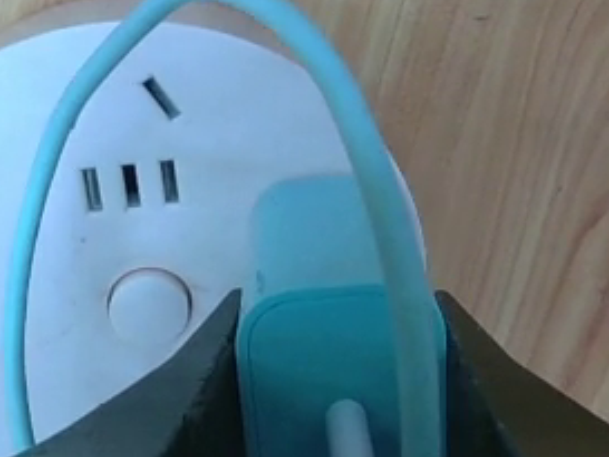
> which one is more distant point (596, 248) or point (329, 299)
point (596, 248)
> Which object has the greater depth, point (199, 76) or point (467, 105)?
point (467, 105)
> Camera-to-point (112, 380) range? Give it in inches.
6.2 inches
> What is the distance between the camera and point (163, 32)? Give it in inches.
5.5 inches
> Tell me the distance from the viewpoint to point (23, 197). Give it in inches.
5.6 inches
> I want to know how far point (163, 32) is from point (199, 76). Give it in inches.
0.4 inches
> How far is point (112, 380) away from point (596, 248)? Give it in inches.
4.3 inches
